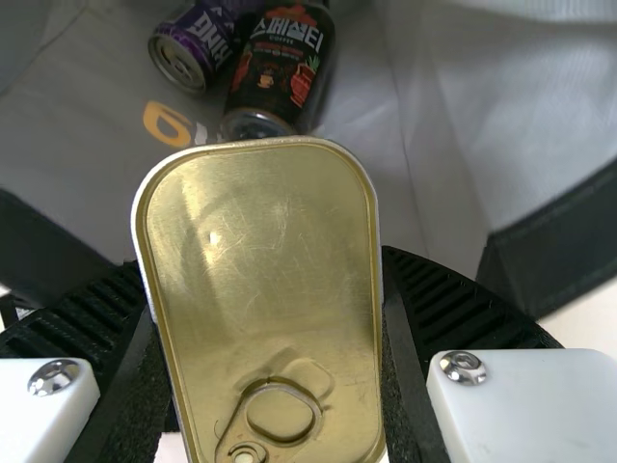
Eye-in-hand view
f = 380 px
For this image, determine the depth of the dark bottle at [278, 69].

Roughly 27.4cm from the viewpoint.

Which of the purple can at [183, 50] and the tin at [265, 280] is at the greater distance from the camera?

The purple can is deeper.

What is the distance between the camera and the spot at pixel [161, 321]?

It's about 8.8cm away.

